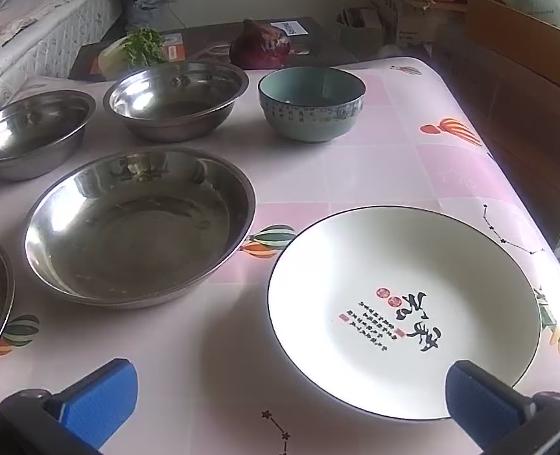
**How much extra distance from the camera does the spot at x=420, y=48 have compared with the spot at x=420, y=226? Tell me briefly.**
Around 127.8 cm, I think.

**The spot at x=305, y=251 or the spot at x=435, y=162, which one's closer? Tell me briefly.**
the spot at x=305, y=251

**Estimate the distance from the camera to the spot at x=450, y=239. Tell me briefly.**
About 35.8 cm from the camera.

